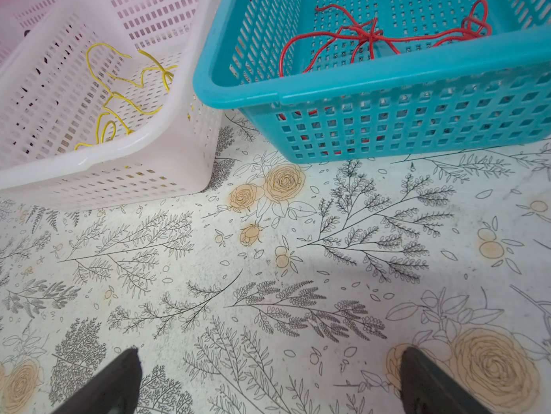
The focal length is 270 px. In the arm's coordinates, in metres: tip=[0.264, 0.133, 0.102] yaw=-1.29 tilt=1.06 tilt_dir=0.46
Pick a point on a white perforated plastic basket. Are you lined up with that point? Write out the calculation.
White perforated plastic basket: pixel (11, 154)
Spot straight below the gripper: (311, 377)
Gap right in the picture: about -0.295 m
Gap up in the picture: about 0.196 m
Picture right, in the arm's axes = (cos(yaw), sin(yaw)) = (cos(-1.29), sin(-1.29)) = (0.277, -0.961)
Picture up, in the arm's axes = (-sin(yaw), cos(yaw)) = (0.961, 0.277)
Move = gap right * picture right + gap up * picture up = -0.295 * (0.277, -0.961) + 0.196 * (0.961, 0.277) = (0.107, 0.338) m
Goal = tip + move = (0.264, 0.133) + (0.107, 0.338) = (0.371, 0.471) m
Length of the move = sqrt(0.107^2 + 0.338^2) = 0.355 m
Lined up (within 0.02 m)? 0.355 >= 0.02, so no
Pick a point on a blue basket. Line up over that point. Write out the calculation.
Blue basket: pixel (494, 90)
Spot straight below the gripper: (311, 377)
Gap right in the picture: about 0.120 m
Gap up in the picture: about 0.117 m
Picture right, in the arm's axes = (cos(yaw), sin(yaw)) = (cos(-1.29), sin(-1.29)) = (0.277, -0.961)
Picture up, in the arm's axes = (-sin(yaw), cos(yaw)) = (0.961, 0.277)
Move = gap right * picture right + gap up * picture up = 0.120 * (0.277, -0.961) + 0.117 * (0.961, 0.277) = (0.146, -0.083) m
Goal = tip + move = (0.264, 0.133) + (0.146, -0.083) = (0.410, 0.050) m
Length of the move = sqrt(0.146^2 + (-0.083)^2) = 0.168 m
Lined up to begin with (within 0.02 m)? 0.168 >= 0.02, so no
